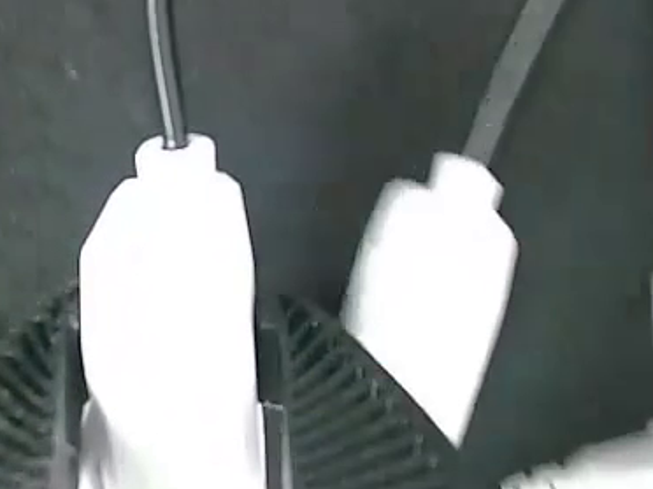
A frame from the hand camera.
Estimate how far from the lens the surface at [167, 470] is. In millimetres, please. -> 118
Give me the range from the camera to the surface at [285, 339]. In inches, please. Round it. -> 5
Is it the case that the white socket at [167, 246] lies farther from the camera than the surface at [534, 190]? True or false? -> False
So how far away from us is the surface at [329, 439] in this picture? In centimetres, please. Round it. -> 10
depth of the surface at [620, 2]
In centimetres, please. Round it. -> 16
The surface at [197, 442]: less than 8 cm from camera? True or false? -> False
